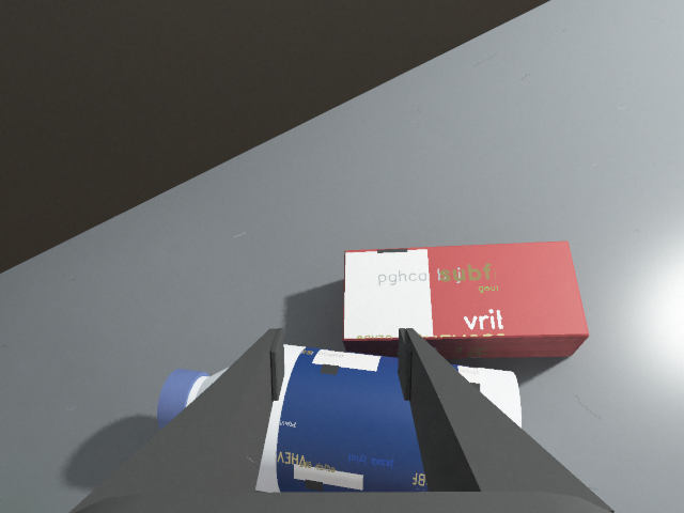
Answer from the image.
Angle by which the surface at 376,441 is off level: 18 degrees
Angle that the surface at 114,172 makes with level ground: 90 degrees
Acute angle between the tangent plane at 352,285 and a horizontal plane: 0 degrees
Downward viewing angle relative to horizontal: 60 degrees
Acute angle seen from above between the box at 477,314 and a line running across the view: 1 degree
